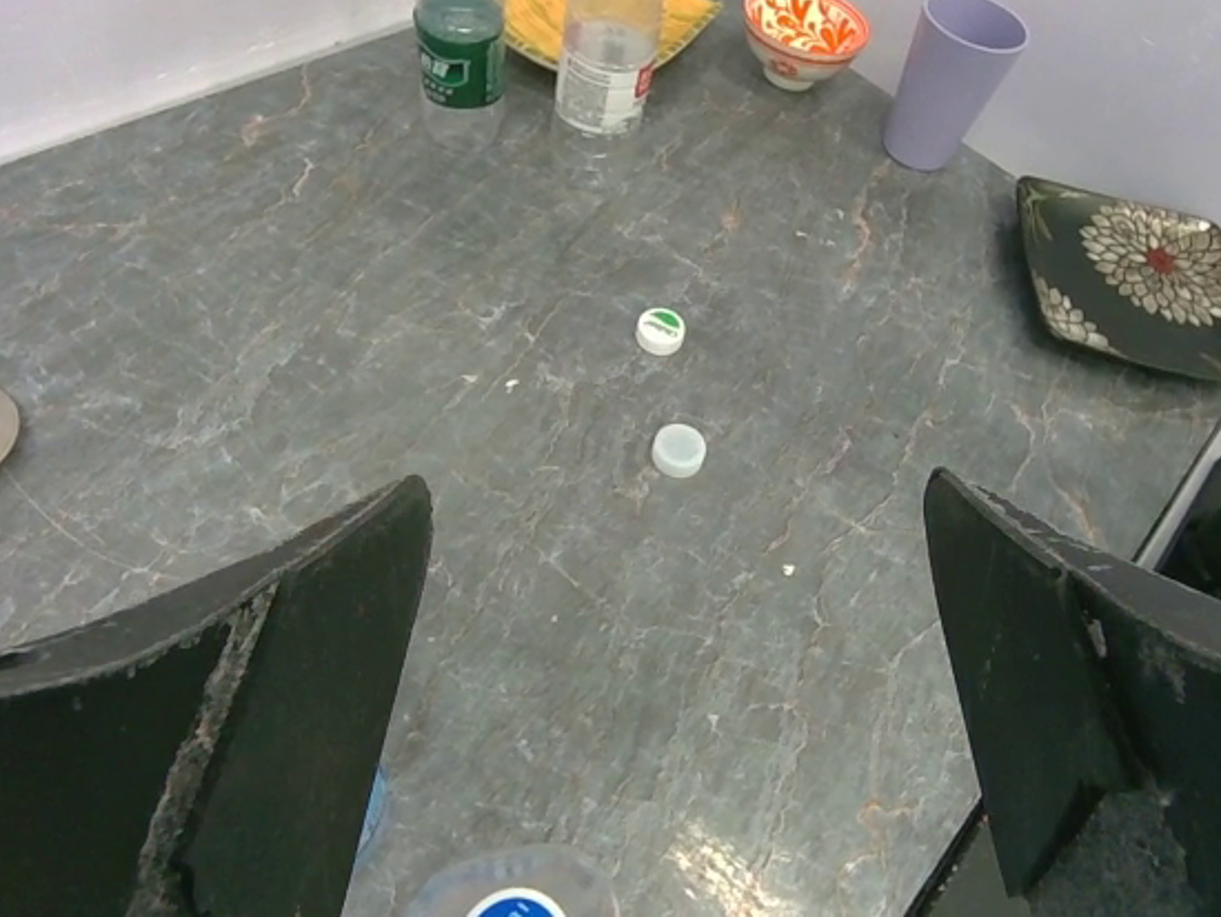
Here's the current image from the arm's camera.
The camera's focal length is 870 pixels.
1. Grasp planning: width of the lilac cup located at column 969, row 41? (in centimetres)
~7.4 cm.
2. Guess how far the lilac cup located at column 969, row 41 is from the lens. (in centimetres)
~71.4 cm.
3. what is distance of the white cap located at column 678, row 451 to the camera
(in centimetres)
~52.7 cm.
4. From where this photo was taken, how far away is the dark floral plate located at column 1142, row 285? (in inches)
~27.8 in.
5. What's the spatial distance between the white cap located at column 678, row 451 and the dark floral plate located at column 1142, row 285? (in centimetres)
~43.6 cm.
